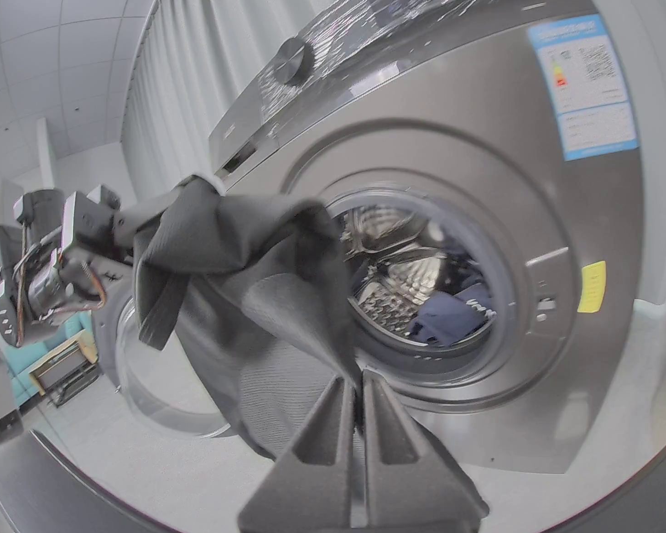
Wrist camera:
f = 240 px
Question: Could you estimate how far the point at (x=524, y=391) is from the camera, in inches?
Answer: 9.5

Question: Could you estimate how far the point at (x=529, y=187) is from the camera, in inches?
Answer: 6.1

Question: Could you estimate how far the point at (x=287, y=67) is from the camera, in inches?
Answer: 8.5

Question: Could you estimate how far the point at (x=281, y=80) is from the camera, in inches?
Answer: 9.0

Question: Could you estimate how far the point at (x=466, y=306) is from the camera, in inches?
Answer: 17.1

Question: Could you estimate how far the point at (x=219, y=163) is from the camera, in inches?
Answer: 15.7

